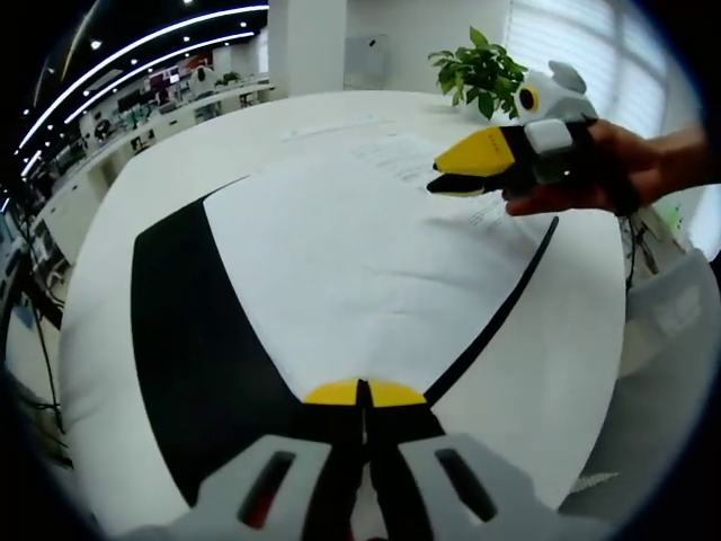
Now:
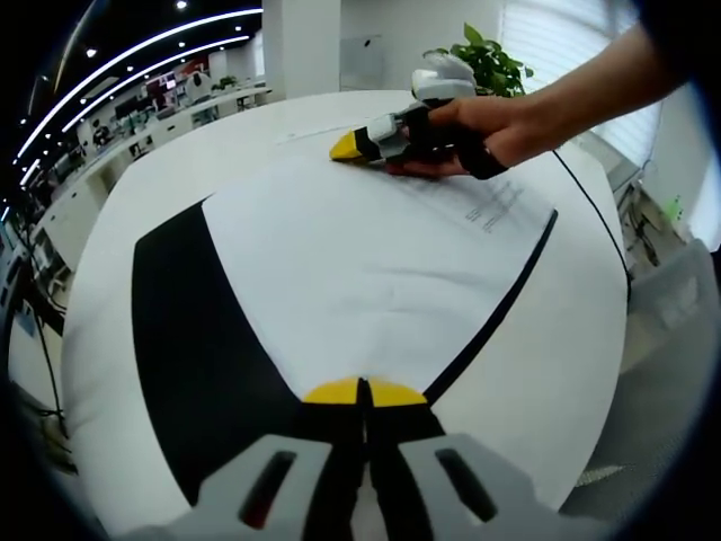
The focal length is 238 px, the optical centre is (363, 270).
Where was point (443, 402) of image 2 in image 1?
[443, 403]
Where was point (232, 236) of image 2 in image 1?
[234, 234]
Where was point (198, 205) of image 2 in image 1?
[200, 202]
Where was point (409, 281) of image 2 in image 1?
[410, 283]
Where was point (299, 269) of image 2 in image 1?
[300, 269]
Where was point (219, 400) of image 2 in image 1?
[218, 399]
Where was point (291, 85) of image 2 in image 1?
[294, 82]
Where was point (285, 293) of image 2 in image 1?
[286, 293]
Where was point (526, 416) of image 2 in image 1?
[523, 420]
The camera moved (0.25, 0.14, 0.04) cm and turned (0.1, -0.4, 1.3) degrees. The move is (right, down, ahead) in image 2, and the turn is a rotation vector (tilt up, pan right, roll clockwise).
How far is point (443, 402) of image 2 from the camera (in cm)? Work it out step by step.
Match in image 1: (443, 403)
Lens distortion: too large to triangulate
Depth ≈ 11.5 cm
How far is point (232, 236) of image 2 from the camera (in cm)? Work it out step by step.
Match in image 1: (234, 234)
Lens distortion: too large to triangulate
Depth ≈ 19.9 cm
